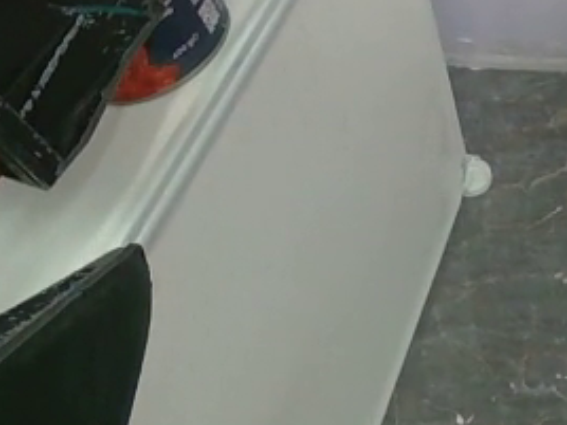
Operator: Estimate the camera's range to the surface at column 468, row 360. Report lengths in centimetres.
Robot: 56.8
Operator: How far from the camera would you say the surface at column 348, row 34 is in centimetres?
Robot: 42.7
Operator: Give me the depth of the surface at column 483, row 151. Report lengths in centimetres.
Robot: 67.6
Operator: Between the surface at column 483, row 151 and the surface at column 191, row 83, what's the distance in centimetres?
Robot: 38.6
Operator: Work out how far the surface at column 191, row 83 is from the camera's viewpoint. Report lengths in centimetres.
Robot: 34.9
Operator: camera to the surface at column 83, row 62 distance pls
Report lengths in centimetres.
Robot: 28.9
